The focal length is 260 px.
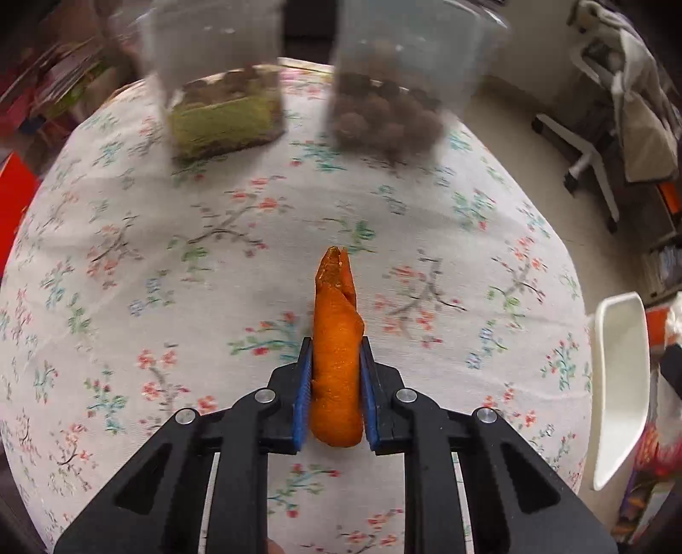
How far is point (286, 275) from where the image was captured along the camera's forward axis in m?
0.14

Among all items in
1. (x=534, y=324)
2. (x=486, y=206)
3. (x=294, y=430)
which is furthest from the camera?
(x=486, y=206)

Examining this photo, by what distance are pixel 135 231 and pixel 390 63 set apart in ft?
0.61

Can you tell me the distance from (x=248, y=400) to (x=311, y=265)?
0.267 feet

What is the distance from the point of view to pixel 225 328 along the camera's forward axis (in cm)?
12.4

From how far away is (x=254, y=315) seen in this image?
12.8 cm

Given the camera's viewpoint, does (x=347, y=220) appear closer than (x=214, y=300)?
No

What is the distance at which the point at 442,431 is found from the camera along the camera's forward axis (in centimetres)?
6.0

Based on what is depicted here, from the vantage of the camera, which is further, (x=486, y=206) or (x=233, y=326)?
(x=486, y=206)

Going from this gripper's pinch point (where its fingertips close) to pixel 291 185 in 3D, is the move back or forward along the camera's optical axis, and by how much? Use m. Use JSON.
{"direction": "forward", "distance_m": 0.023}

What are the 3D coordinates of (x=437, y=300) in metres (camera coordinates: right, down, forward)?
(0.058, 0.010, 0.141)

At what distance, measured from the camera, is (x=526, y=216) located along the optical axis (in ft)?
0.60

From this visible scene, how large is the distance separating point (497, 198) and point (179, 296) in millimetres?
237

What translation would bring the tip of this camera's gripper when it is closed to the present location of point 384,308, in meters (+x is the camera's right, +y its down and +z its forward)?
(0.026, -0.021, 0.006)

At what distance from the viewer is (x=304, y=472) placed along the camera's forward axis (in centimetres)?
10.5

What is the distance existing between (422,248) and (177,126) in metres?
0.17

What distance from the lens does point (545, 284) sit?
0.16 meters

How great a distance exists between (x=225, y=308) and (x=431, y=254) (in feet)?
0.40

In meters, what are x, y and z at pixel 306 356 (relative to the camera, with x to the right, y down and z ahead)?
(-0.012, 0.029, 0.101)

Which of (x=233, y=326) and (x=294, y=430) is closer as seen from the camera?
(x=294, y=430)

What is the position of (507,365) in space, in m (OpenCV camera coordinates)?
(0.107, 0.052, 0.133)

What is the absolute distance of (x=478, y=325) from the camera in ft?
0.46

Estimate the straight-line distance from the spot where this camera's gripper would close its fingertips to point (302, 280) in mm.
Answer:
40

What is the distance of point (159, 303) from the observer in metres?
0.12

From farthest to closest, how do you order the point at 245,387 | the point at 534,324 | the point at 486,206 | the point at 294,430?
the point at 486,206, the point at 534,324, the point at 245,387, the point at 294,430

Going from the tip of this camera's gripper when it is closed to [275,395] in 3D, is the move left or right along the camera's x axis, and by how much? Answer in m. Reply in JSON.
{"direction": "left", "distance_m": 0.019}

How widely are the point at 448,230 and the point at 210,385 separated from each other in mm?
165
